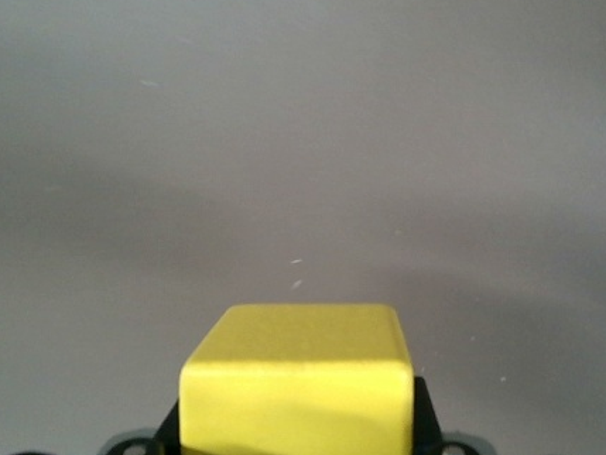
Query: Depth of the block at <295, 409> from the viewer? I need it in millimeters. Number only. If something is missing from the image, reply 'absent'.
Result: 115
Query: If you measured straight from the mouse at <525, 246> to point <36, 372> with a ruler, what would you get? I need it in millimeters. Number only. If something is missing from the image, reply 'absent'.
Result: absent
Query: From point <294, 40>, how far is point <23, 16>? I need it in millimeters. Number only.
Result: 162
